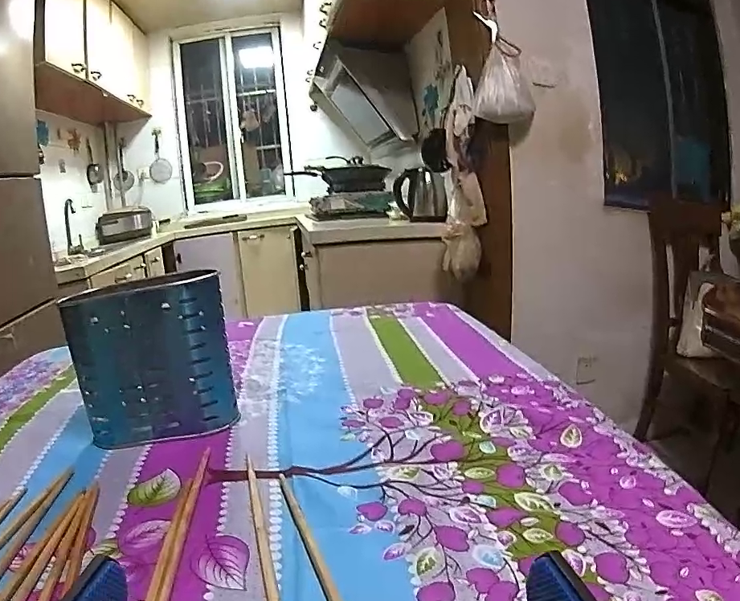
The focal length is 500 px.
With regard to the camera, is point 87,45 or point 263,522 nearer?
point 263,522

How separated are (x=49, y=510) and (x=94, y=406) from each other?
11.6 cm

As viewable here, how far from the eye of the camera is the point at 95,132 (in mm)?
2917

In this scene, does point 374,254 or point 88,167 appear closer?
point 374,254

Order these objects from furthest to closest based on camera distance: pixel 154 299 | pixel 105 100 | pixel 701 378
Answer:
pixel 105 100 > pixel 701 378 > pixel 154 299

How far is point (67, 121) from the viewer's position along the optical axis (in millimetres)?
2527

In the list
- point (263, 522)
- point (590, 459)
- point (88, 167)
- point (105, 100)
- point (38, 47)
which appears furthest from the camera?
point (88, 167)

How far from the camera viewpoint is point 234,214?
132.71 inches

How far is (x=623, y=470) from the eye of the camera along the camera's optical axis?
1.064ft

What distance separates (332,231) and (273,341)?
3.390 feet

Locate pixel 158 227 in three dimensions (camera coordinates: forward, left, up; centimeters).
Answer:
(321.5, 144.0, 55.9)

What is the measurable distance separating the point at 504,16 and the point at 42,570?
167.5 cm

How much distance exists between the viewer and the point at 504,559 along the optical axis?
0.24m

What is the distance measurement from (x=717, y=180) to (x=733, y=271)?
416mm

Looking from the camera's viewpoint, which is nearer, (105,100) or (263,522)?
(263,522)

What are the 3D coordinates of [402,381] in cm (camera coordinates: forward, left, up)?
(51.6, -3.5, -8.4)

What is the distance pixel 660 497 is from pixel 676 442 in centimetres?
171.9

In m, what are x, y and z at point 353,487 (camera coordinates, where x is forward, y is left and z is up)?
(0.328, 0.011, -0.130)

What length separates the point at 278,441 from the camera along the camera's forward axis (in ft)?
1.32

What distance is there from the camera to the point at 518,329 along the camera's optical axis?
5.100 ft

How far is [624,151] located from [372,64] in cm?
120.5

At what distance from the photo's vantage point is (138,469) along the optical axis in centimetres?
36.2

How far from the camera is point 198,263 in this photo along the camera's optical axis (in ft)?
9.95
